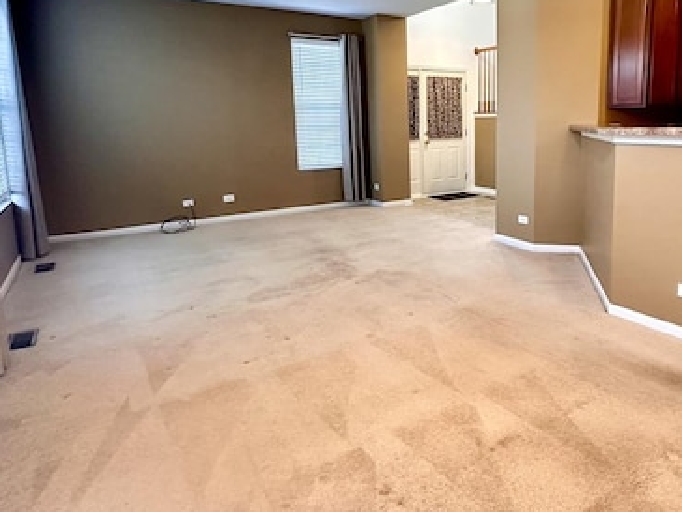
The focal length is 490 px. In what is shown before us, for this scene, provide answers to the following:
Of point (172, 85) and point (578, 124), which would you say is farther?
point (172, 85)

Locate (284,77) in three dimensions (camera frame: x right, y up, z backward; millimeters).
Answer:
(-680, 2347, -6294)

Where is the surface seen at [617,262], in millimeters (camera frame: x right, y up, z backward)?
(1737, -43, -2810)

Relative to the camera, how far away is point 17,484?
2.11m

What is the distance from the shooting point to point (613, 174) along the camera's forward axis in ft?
9.00

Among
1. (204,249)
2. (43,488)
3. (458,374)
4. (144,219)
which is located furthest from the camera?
(144,219)

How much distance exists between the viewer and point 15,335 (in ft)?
11.3

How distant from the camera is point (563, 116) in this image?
395 centimetres

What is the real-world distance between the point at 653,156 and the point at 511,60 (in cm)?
214

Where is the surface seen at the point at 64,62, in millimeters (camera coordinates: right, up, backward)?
(-2756, 2032, -5366)

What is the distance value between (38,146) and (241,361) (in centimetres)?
404

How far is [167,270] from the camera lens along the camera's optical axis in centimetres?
454

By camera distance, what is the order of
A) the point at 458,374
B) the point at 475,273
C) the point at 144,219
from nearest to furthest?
1. the point at 458,374
2. the point at 475,273
3. the point at 144,219

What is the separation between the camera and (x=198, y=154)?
6.10 metres

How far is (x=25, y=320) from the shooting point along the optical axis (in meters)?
3.66

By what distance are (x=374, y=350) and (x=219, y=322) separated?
1097 millimetres

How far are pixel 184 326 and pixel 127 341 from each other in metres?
0.30

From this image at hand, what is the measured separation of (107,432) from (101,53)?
14.8 feet

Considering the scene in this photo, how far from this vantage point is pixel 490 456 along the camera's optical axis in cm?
188

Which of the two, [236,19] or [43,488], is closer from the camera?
[43,488]

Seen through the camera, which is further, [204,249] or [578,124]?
[204,249]

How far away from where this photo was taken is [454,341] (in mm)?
2782

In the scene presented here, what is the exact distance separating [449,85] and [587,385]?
639 cm
